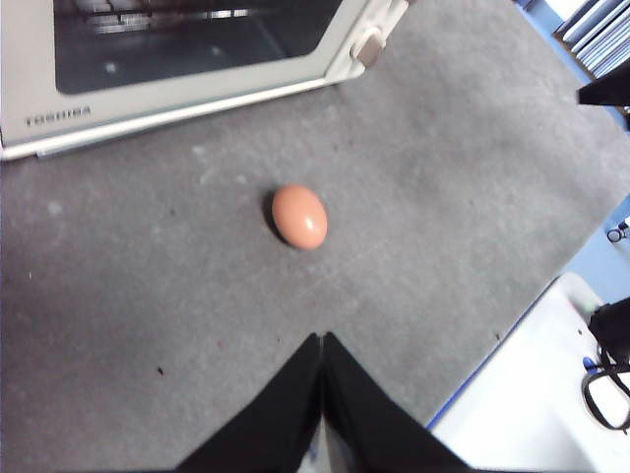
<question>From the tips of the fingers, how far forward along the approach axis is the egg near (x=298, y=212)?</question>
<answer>25 cm ahead.</answer>
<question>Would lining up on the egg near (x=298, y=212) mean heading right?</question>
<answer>no</answer>
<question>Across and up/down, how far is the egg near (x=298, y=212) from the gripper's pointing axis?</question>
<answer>Go 2 cm to the left and 4 cm down.</answer>
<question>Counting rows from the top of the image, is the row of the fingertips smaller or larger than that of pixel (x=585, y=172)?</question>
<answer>The row number is larger for the fingertips.</answer>
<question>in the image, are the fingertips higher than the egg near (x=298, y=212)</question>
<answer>No.</answer>
